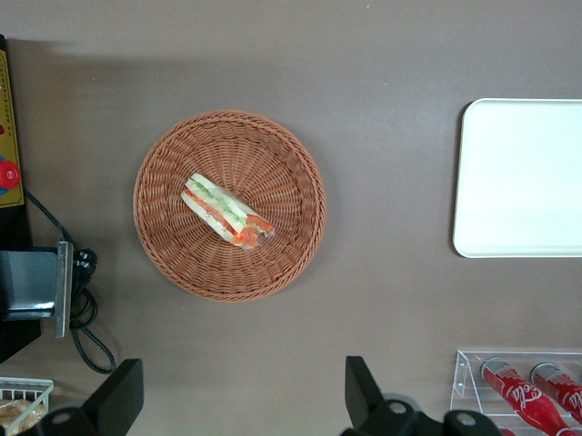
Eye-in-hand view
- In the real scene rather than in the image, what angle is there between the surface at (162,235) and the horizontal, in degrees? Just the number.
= 55
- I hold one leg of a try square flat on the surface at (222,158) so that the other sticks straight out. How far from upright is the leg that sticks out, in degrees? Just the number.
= 1
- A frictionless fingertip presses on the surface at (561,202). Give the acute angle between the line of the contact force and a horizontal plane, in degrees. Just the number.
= 90
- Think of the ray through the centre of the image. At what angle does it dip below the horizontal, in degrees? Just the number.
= 81
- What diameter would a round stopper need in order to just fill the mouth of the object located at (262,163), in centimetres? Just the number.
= 27.3
